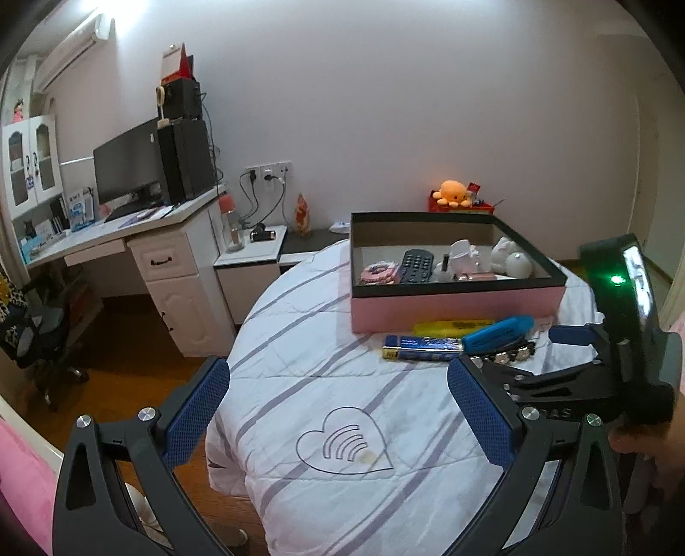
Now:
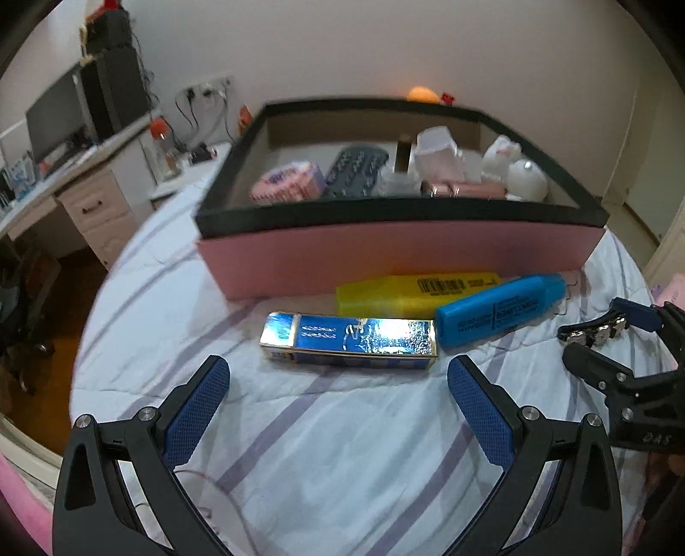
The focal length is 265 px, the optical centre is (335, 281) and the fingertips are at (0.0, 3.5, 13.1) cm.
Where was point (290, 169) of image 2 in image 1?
[382, 265]
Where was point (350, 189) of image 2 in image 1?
[415, 278]
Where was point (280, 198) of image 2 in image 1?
[381, 282]
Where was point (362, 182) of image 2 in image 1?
[421, 273]
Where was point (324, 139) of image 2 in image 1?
[390, 242]
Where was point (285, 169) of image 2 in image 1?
[378, 265]
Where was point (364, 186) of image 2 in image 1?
[422, 276]
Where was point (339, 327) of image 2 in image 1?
[418, 340]
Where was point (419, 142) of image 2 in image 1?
[452, 250]
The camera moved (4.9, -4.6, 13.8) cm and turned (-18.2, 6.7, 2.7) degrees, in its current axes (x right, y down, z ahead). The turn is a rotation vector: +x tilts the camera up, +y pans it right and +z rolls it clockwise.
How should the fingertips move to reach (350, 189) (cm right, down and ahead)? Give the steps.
In image 1: (415, 278)
Lens distortion: too large to triangulate
Depth by eye ~ 17.7 cm
Right of the camera ~ 1.0 cm
Down from the camera ~ -6.4 cm
From the fingertips = (right, down, depth) - fingertips = (1.0, -6.4, 17.7) - (0.0, 3.5, 13.1) = (1.0, -9.9, 4.6) cm
Between the fingers? no
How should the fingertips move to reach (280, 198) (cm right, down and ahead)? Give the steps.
In image 1: (381, 282)
Lens distortion: small
Without the rotation = (381, 282) rotated by (18.2, -6.7, -2.7) degrees = (349, 194)
Shift in x = 349 - 280 = 69 px
Pixels from centre = 349 - 335 = 14 px
Depth = (focal length * move right - pixels from centre * move ahead) / shift = (265 * 4.9 - 14 * 13.8) / 69 = (1298.5 - 193.2) / 69 = 1105.3 / 69 = 16.0 cm
Right of the camera ~ -3.6 cm
Down from the camera ~ -5.3 cm
From the fingertips = (right, down, depth) - fingertips = (-3.6, -5.3, 16.0) - (0.0, 3.5, 13.1) = (-3.6, -8.8, 2.9) cm
Between the fingers? no
